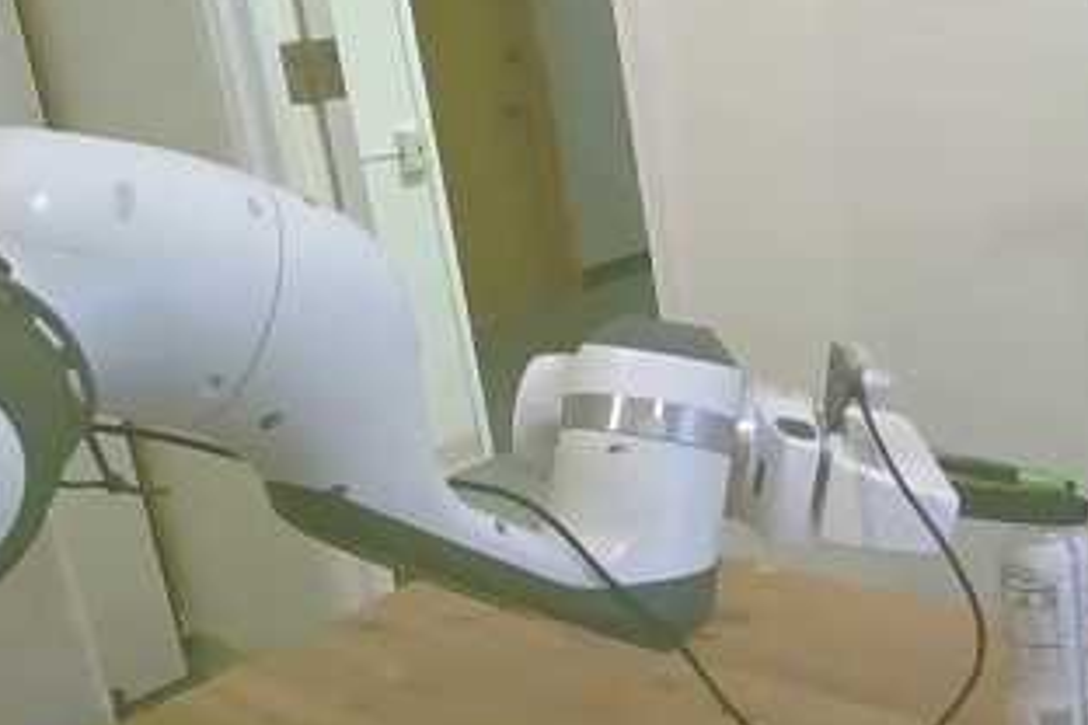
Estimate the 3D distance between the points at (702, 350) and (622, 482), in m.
0.082
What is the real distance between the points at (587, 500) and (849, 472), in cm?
14.7
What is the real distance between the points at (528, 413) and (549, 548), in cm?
14.3
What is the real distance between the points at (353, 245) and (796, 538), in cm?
30.6
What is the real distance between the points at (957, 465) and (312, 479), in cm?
42.3
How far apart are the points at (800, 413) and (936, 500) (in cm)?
10.2
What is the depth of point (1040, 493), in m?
0.836
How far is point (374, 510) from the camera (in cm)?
60.6
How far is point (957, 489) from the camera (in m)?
0.821
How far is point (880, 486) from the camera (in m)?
0.756
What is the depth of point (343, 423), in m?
0.584
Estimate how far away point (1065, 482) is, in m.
0.874
